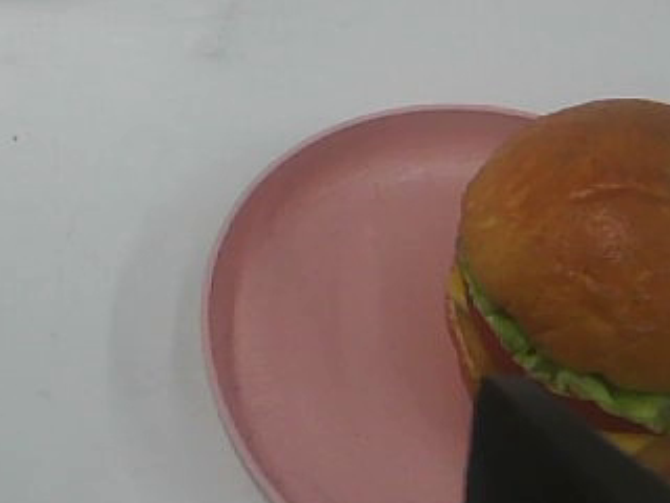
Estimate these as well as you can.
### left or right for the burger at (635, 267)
Right, as far as I can tell.

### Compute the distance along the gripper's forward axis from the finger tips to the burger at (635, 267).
Approx. 17.8 cm.

